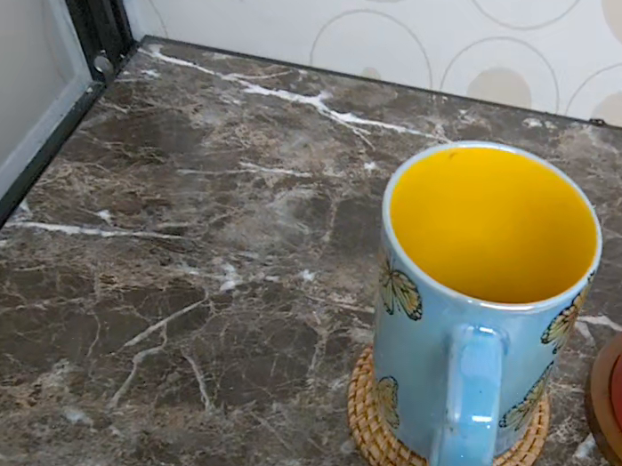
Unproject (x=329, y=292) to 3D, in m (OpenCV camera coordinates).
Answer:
(0.013, 0.033, 0.358)

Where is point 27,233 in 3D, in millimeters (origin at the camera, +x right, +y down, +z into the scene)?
(-151, 5, 397)

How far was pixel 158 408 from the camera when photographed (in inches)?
12.25

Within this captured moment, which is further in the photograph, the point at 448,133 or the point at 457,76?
the point at 457,76

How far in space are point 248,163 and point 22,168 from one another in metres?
0.177

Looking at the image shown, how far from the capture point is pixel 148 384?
0.321m

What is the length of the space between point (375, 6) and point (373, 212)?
7.39 inches

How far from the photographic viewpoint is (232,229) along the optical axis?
395mm

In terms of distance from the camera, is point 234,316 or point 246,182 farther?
point 246,182

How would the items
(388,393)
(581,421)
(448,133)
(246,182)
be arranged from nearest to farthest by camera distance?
(388,393) < (581,421) < (246,182) < (448,133)

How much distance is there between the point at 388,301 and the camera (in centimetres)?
22.8

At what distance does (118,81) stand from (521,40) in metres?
0.303

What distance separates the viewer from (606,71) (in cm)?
48.3

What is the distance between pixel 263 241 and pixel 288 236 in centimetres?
1.5

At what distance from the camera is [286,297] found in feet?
1.168

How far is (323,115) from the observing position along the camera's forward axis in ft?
1.563

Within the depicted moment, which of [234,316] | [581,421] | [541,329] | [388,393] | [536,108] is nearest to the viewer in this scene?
[541,329]

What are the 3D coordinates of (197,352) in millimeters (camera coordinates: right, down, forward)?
(-55, 60, 333)

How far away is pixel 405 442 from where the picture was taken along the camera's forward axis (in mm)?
272

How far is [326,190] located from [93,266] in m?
0.140

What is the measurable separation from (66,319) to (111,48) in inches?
10.95

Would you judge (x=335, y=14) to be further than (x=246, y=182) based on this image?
Yes

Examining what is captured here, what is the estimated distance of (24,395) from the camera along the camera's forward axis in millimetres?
321
